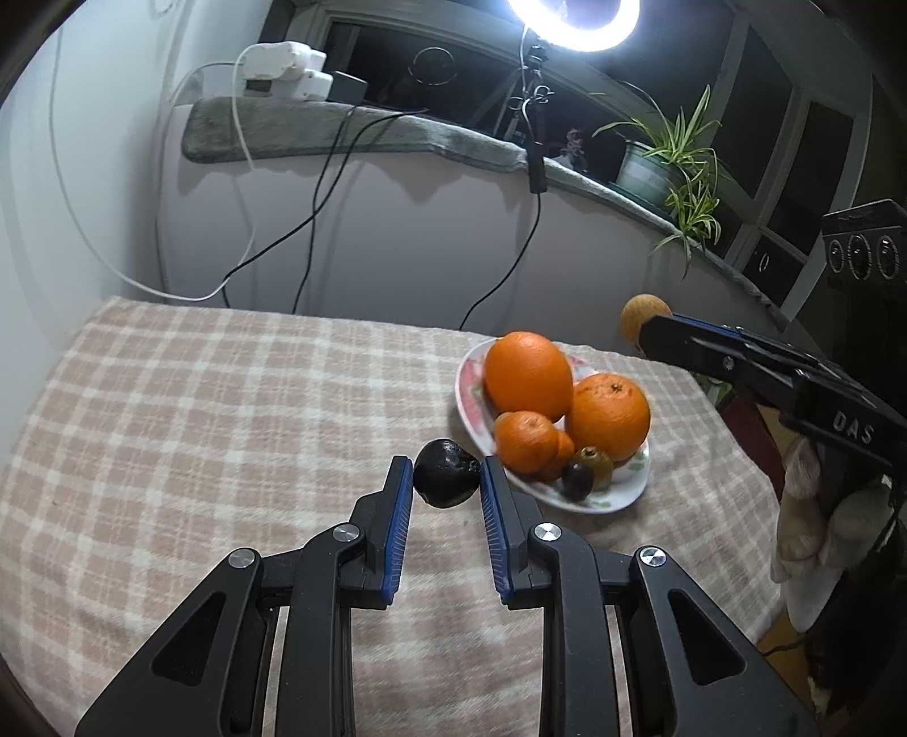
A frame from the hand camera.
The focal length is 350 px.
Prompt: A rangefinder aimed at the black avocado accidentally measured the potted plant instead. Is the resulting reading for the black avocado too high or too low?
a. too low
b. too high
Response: b. too high

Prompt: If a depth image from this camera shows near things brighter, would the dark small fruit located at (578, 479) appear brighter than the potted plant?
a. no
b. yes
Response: b. yes

